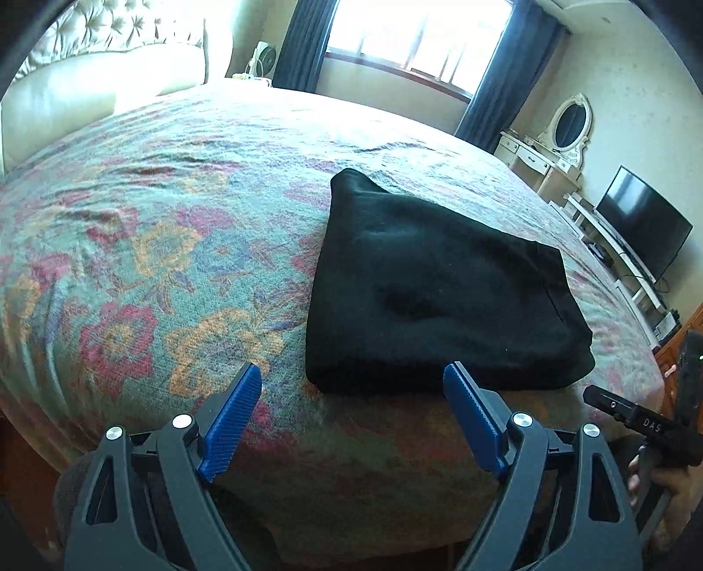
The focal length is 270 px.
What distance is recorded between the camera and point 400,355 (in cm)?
13.6

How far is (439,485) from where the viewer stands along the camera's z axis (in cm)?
13.1

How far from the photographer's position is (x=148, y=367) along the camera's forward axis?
0.429 feet

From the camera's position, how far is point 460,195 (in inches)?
20.11

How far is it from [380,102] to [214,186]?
3.009 m

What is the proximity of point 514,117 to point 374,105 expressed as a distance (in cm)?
172.6

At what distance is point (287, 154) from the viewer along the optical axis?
1.336 feet

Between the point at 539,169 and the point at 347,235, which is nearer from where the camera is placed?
the point at 347,235

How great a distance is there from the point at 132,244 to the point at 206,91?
110.3 cm

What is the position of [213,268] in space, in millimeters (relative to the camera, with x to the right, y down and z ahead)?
(-112, -21, 199)

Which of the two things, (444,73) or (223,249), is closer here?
(223,249)

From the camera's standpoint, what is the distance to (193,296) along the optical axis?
0.175m

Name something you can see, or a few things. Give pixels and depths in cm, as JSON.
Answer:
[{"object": "folded black soft-knit pants", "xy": [439, 289], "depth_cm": 17.7}]

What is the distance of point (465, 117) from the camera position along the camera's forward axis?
7.999ft

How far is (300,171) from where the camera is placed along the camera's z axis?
37.0 cm

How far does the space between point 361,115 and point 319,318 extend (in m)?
1.071

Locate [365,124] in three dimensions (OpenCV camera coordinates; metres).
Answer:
(0.051, -0.568, 0.779)

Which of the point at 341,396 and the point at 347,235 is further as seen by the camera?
the point at 347,235
